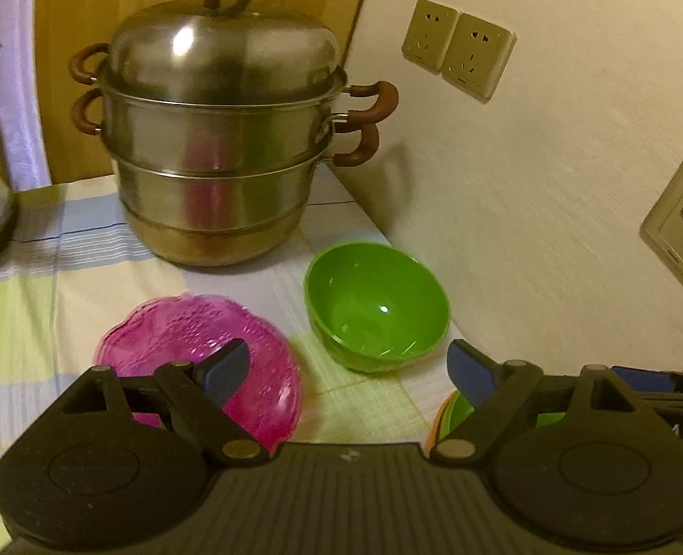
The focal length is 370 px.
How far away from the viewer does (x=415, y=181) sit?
0.482 m

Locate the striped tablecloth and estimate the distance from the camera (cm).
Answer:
[64,248], 37.7 cm

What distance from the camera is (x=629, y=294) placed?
254mm

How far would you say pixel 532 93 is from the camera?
0.298m

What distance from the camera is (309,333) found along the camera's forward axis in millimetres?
396

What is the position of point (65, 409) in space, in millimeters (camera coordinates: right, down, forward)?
(-68, 34, 67)

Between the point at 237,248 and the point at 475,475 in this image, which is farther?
the point at 237,248

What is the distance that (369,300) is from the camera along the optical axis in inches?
16.43

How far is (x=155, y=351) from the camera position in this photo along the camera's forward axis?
0.309 m

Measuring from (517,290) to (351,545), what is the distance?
382mm

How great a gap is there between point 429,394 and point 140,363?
295 millimetres

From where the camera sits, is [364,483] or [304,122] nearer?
[364,483]

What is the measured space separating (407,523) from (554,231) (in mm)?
349

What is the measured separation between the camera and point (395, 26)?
17.20 inches

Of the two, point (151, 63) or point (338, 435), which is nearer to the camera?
point (151, 63)

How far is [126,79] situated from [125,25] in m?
0.066

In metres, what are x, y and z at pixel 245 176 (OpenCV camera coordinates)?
(-0.090, -0.094, 0.324)

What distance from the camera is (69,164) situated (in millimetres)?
442
